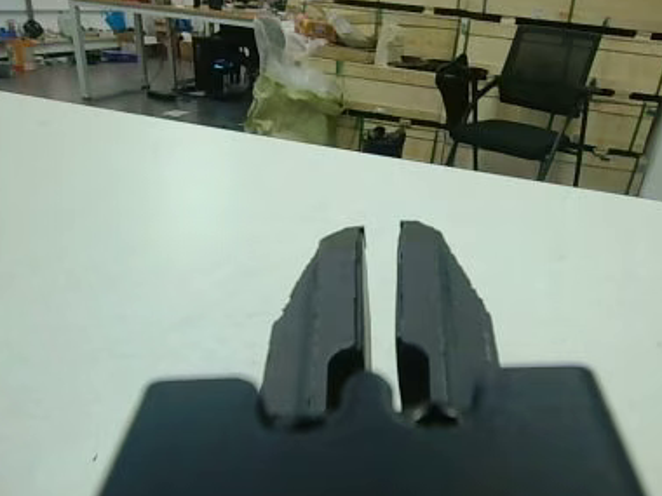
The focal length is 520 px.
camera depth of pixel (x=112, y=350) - 0.271m.
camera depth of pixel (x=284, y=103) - 2.446m.
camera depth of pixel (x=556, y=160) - 2.445m.
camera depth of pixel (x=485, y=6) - 2.464m.
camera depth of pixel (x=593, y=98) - 2.327m.
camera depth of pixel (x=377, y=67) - 2.593m.
